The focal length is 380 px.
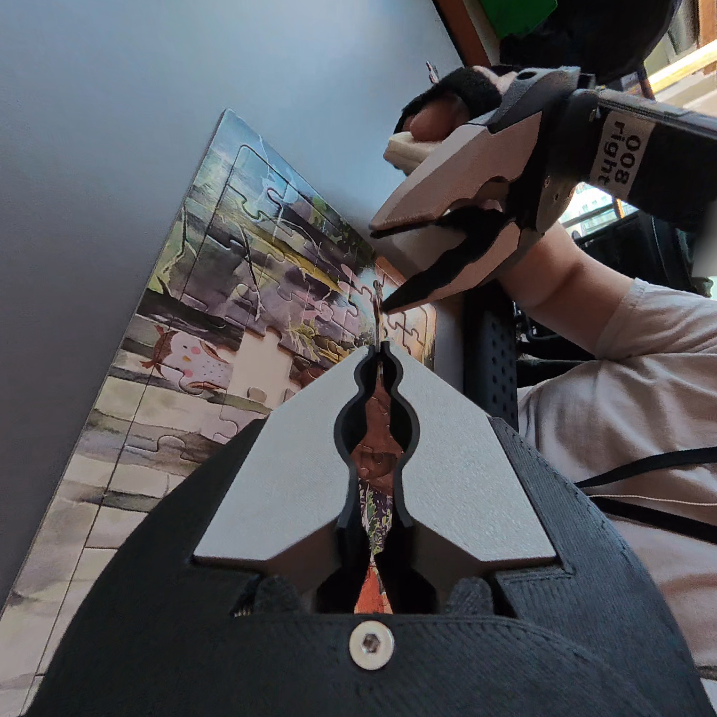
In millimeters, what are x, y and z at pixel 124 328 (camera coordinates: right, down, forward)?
(-89, -11, 152)

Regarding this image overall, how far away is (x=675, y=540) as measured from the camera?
1.061 ft

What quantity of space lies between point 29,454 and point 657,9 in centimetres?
119.9

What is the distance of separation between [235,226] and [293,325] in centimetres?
5.7

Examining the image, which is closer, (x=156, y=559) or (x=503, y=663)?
(x=503, y=663)

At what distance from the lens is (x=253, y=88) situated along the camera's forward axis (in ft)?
0.778

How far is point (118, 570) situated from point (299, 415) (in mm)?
47

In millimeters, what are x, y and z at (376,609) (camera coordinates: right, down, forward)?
(11, 146, 211)

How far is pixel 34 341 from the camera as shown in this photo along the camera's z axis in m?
0.131

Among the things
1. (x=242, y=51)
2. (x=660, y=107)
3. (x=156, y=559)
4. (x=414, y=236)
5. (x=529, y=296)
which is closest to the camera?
(x=156, y=559)

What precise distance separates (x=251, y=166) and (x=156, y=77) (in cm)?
5.2

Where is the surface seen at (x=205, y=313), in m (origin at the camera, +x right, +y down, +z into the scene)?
(-0.069, -0.020, 0.179)

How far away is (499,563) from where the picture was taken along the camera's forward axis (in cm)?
6.0

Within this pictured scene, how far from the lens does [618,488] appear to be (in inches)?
14.49

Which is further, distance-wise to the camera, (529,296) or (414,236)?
(529,296)

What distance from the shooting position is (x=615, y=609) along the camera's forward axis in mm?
53

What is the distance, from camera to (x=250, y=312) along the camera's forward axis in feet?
0.645

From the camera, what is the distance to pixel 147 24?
7.64 inches

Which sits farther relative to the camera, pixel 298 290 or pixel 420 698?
pixel 298 290

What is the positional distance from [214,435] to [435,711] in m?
0.145

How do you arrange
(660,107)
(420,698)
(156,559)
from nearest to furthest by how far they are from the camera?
(420,698)
(156,559)
(660,107)

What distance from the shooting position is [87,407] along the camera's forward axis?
13.7 centimetres

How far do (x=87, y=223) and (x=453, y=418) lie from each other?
0.152 meters
